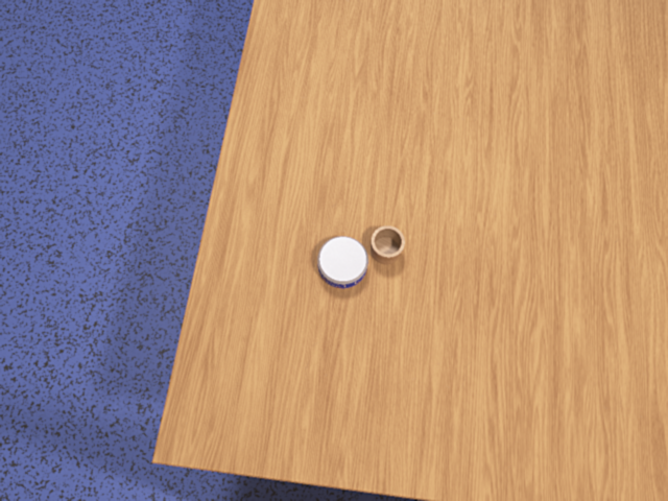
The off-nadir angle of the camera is 20 degrees.
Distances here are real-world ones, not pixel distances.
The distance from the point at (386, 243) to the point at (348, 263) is 89 mm.
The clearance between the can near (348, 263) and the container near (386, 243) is 10 mm.
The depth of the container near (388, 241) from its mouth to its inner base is 38 mm.
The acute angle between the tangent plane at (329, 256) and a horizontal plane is 0 degrees.
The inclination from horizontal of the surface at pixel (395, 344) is 0 degrees.
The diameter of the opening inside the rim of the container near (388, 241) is 47 mm.
